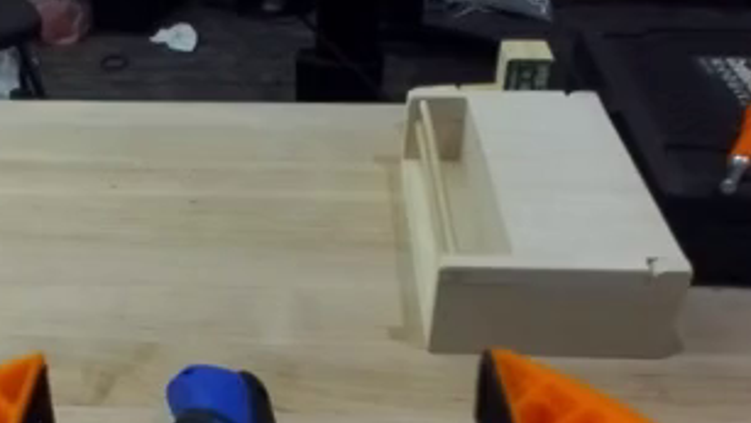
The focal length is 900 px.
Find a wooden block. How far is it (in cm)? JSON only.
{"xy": [549, 265], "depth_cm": 39.9}
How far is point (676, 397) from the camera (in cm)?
40.6
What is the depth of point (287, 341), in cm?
44.0
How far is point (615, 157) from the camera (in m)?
0.472
